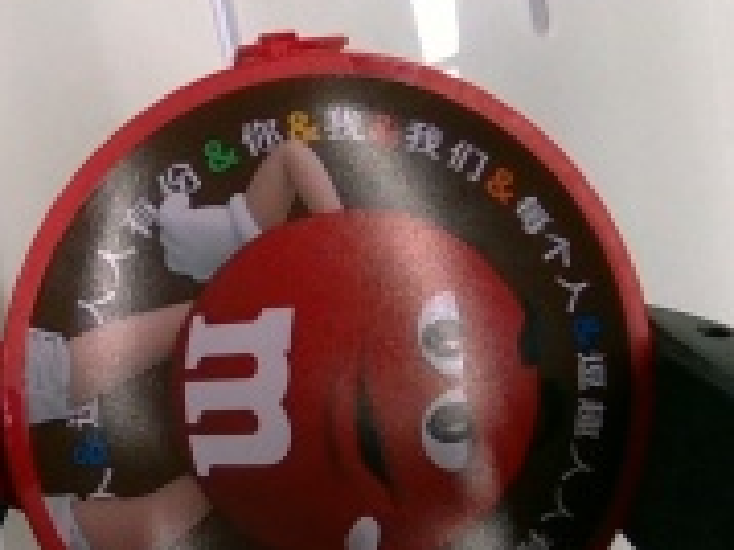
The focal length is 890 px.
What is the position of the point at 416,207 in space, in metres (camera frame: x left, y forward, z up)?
(-0.004, 0.085, 0.006)

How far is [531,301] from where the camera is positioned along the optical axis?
88 mm

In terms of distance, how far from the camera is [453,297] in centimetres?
8.6

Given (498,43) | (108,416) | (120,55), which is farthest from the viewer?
(498,43)

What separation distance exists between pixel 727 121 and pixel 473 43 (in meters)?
0.060

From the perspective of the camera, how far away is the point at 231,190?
0.082 m

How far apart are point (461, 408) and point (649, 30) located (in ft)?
0.448

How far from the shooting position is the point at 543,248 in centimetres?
8.7

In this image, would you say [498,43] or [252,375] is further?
[498,43]

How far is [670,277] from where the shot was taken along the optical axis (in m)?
0.203

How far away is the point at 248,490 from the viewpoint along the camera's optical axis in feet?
0.274

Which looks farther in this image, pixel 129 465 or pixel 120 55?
pixel 120 55

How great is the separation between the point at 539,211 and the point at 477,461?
2.4cm

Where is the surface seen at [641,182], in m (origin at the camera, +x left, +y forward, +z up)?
(-0.057, 0.200, 0.019)

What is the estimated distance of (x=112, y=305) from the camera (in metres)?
0.081

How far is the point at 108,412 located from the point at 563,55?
140mm

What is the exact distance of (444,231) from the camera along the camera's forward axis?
0.086m

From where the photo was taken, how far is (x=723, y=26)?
202 mm

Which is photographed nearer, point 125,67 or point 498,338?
point 498,338

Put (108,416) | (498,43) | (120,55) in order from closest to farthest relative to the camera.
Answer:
(108,416)
(120,55)
(498,43)

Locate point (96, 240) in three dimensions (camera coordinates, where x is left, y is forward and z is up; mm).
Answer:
(25, 81, 3)
